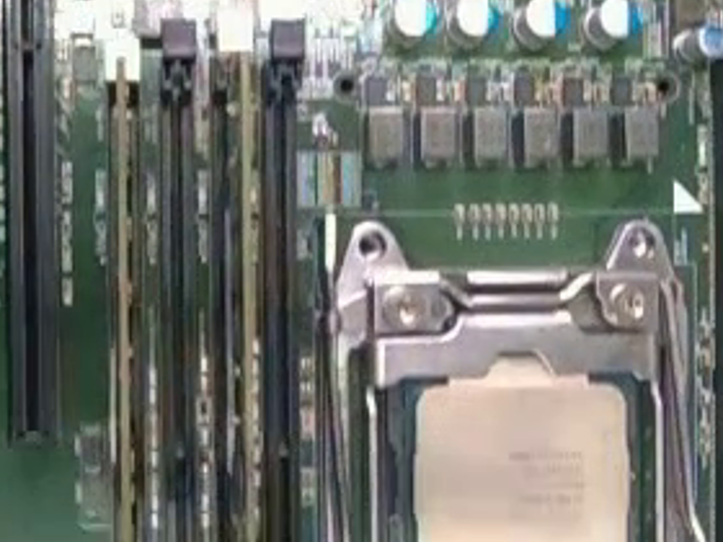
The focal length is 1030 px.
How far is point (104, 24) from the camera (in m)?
0.203
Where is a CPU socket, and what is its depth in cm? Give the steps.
Location: (525, 530)
Edges: (354, 481), (692, 457)
Apparent size = √((692 − 354)² + (481 − 457)²) = 339 px
Physical size ≈ 6.9 cm
Depth = focal length × physical size / apparent size = 1030 × 6.9 / 339 = 21.0 cm
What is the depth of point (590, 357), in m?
0.204
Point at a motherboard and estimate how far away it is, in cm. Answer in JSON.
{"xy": [16, 233], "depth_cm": 19.9}
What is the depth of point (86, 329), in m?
0.203
